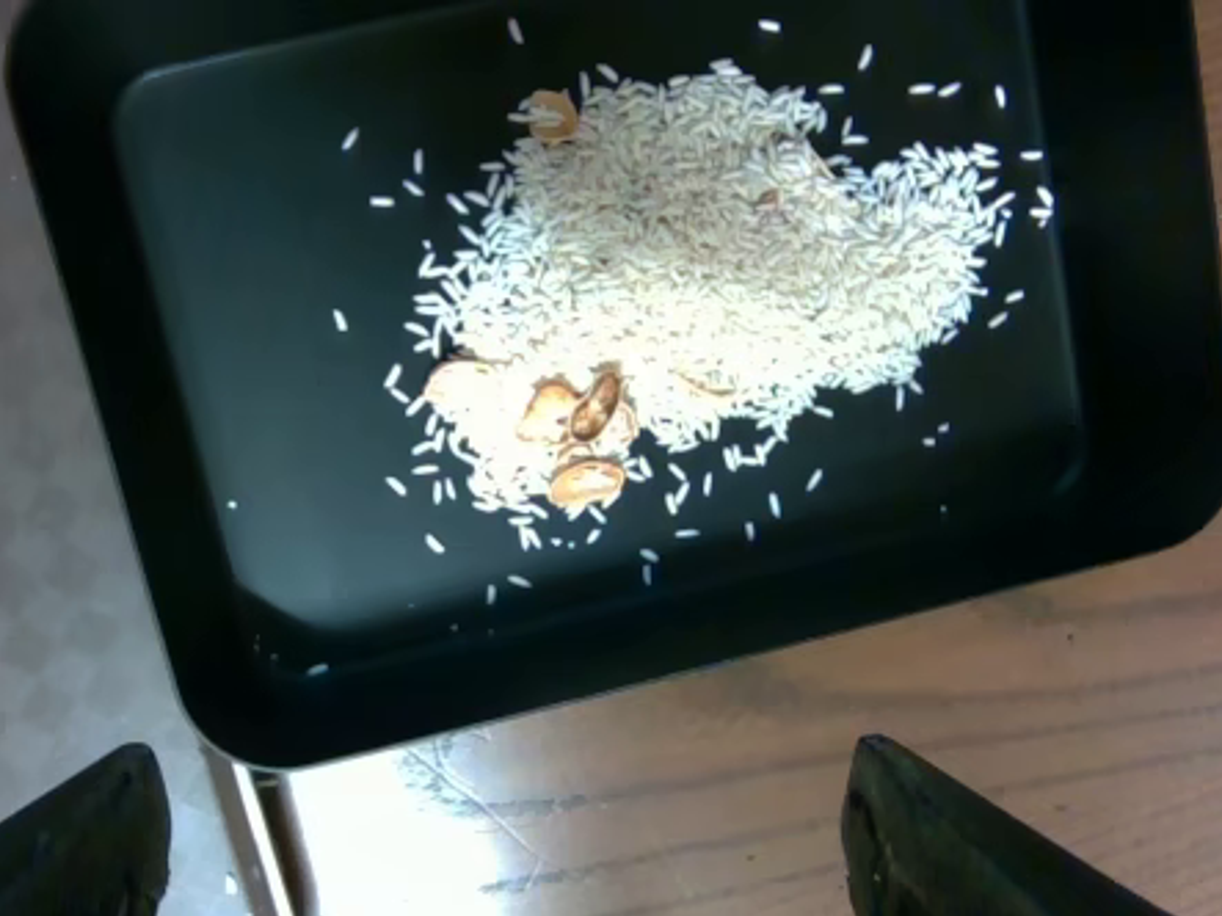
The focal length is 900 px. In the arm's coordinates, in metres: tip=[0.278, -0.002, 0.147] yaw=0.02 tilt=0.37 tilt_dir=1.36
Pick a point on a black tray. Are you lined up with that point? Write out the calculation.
Black tray: pixel (186, 100)
Spot straight below the gripper: (439, 576)
Gap right in the picture ~ -0.067 m
Gap up in the picture ~ 0.125 m
Picture right, in the arm's axes = (cos(yaw), sin(yaw)) = (cos(0.02), sin(0.02)) = (1.000, 0.020)
Picture up, in the arm's axes = (-sin(yaw), cos(yaw)) = (-0.020, 1.000)
Move = gap right * picture right + gap up * picture up = -0.067 * (1.000, 0.020) + 0.125 * (-0.020, 1.000) = (-0.070, 0.124) m
Goal = tip + move = (0.278, -0.002) + (-0.070, 0.124) = (0.208, 0.122) m
Distance to move = sqrt((-0.070)**2 + 0.124**2) = 0.142 m
Lined up (within 0.02 m)? 0.142 >= 0.02, so no
